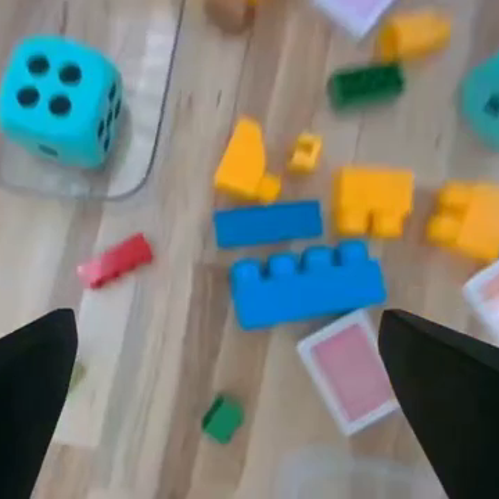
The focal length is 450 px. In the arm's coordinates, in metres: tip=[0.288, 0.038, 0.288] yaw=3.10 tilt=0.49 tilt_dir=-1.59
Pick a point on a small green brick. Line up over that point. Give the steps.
Small green brick: at (222, 420)
Going straight down, the gripper lands at: (209, 320)
Gap right in the image ≈ 0.009 m
Gap up in the image ≈ -0.082 m
Image right, in the arm's axes = (cos(yaw), sin(yaw)) = (cos(3.10), sin(3.10)) = (-0.999, 0.042)
Image up, in the arm's axes = (-sin(yaw), cos(yaw)) = (-0.042, -0.999)
Move = gap right × image right + gap up × image up = 0.009 × (-0.999, 0.042) + (-0.082) × (-0.042, -0.999) = (-0.006, 0.082) m
Target = tip + move = (0.288, 0.038) + (-0.006, 0.082) = (0.282, 0.120) m
Distance to move = √((-0.006)² + 0.082²) = 0.082 m
Lined up before moving (within 0.02 m)? 0.082 ≥ 0.02, so no
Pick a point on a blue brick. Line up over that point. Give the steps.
Blue brick: at (326, 283)
Going straight down, the gripper lands at: (209, 320)
Gap right in the image ≈ 0.101 m
Gap up in the image ≈ 0.032 m
Image right, in the arm's axes = (cos(yaw), sin(yaw)) = (cos(3.10), sin(3.10)) = (-0.999, 0.042)
Image up, in the arm's axes = (-sin(yaw), cos(yaw)) = (-0.042, -0.999)
Move = gap right × image right + gap up × image up = 0.101 × (-0.999, 0.042) + 0.032 × (-0.042, -0.999) = (-0.102, -0.028) m
Target = tip + move = (0.288, 0.038) + (-0.102, -0.028) = (0.186, 0.010) m
Distance to move = √((-0.102)² + (-0.028)²) = 0.106 m
Lined up before moving (within 0.02 m)? 0.106 ≥ 0.02, so no
